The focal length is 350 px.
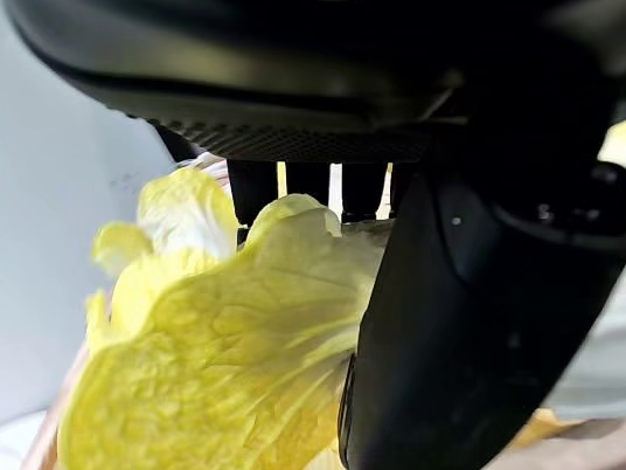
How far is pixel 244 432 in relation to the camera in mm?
104

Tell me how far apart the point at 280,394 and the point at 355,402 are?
0.035m

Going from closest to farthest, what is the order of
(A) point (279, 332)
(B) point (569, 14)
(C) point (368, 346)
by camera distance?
(B) point (569, 14), (C) point (368, 346), (A) point (279, 332)

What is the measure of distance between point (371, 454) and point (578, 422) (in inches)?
3.61

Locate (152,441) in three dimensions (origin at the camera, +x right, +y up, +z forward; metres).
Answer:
(-0.046, -0.060, 0.104)

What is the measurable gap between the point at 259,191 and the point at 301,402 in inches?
2.81

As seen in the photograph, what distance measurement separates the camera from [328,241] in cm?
10.5

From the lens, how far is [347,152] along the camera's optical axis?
81 millimetres

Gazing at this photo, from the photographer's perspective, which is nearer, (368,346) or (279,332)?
(368,346)

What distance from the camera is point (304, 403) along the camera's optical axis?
10.1cm

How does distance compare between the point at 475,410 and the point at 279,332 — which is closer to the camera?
the point at 475,410

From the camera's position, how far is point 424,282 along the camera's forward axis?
5.1 centimetres

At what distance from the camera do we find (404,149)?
2.93 inches

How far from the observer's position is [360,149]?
7.8 centimetres

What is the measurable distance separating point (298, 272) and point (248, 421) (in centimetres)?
4.6

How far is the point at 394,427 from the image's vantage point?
6.2 cm

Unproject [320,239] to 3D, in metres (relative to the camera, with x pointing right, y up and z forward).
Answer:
(0.003, -0.001, 0.105)
